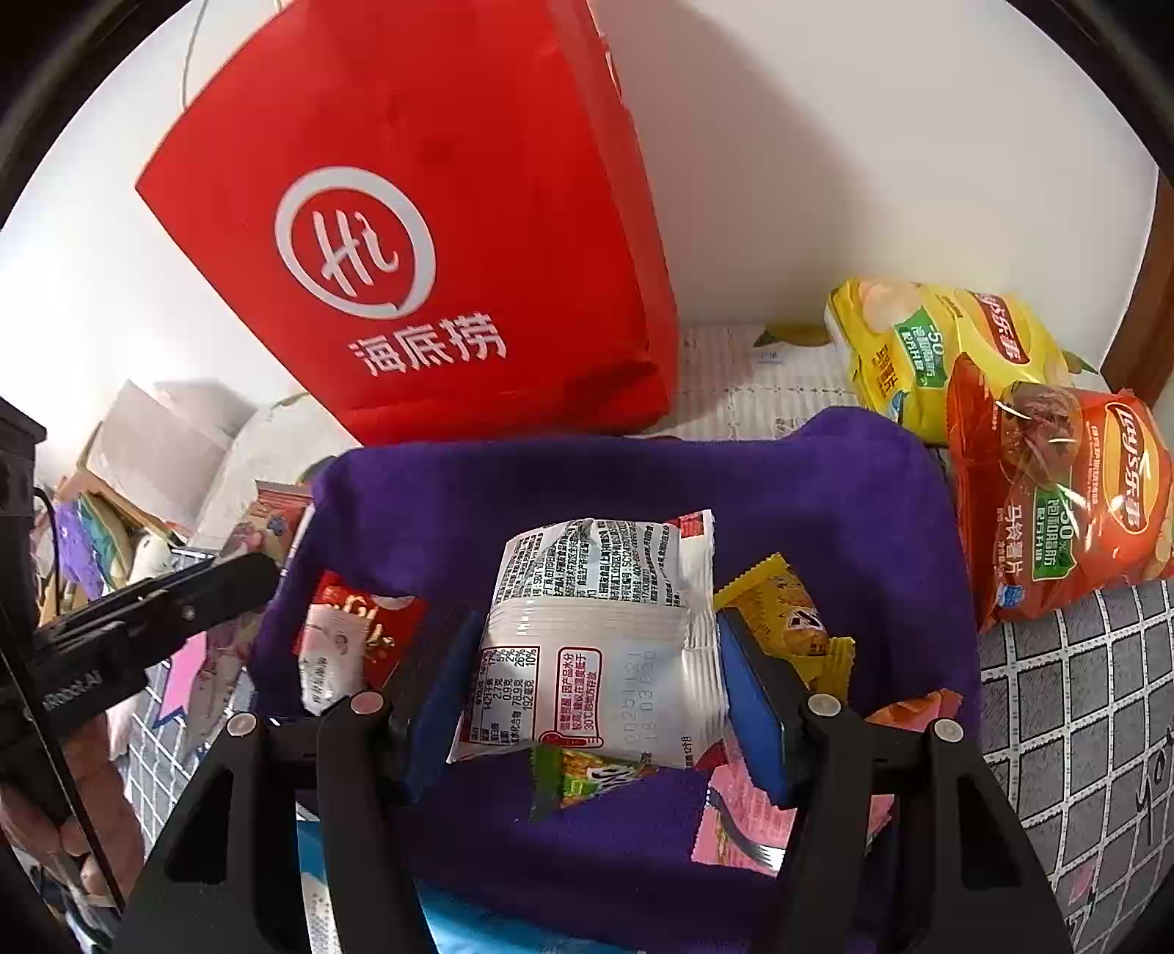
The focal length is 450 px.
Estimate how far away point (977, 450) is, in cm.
14.4
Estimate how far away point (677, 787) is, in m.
0.153
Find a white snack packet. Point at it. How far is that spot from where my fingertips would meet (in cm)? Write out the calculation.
Where the fingertips would meet: at (600, 624), depth ≈ 12.9 cm
White snack packet: at (596, 654), depth ≈ 9.7 cm
Ahead = object depth − fingertip depth = 9.7 − 12.9 = -3.2 cm
Right of the fingertips ≈ -0.1 cm
Down from the fingertips ≈ -0.2 cm
Straight-line distance = √(ahead² + right² + down²) = √((-3.2)² + (-0.1)² + (-0.2)²) = 3.2 cm
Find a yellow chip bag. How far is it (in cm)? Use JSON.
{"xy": [899, 336], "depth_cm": 18.1}
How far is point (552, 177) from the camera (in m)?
0.126
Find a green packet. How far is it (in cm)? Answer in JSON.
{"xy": [569, 776], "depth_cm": 12.7}
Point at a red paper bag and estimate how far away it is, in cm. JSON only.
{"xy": [413, 194], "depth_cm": 12.9}
